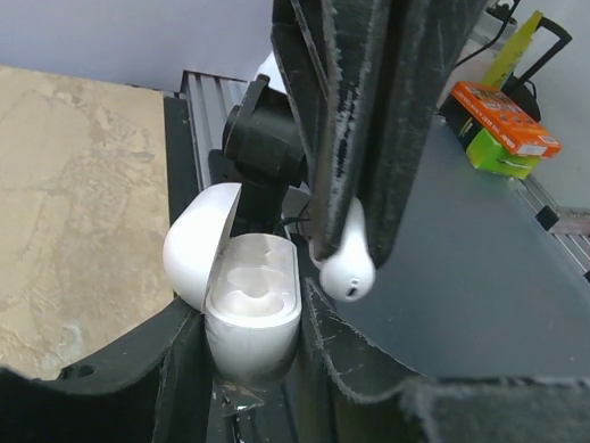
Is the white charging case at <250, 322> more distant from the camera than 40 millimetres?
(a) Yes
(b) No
(a) Yes
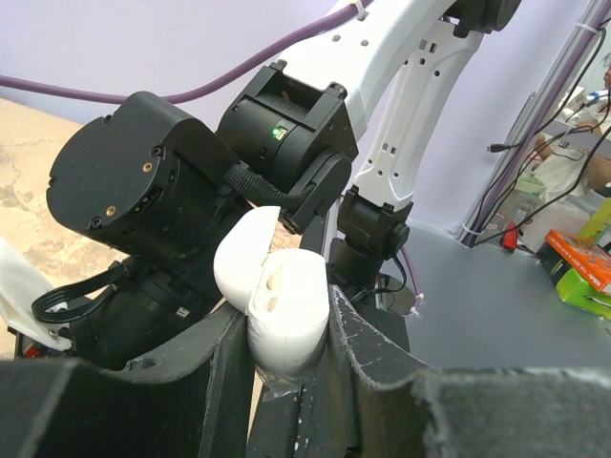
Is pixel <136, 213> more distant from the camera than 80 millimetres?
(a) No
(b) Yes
(b) Yes
